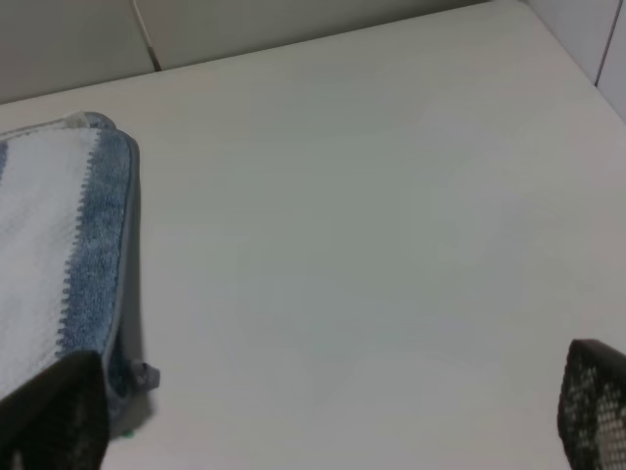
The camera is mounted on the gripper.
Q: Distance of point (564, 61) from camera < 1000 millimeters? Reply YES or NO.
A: YES.
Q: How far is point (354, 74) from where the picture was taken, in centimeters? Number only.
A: 61.6
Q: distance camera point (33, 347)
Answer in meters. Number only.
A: 0.428
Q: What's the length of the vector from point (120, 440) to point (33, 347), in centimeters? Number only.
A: 9.9
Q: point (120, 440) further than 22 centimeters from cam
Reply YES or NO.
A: YES.
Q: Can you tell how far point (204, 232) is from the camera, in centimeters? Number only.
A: 49.8
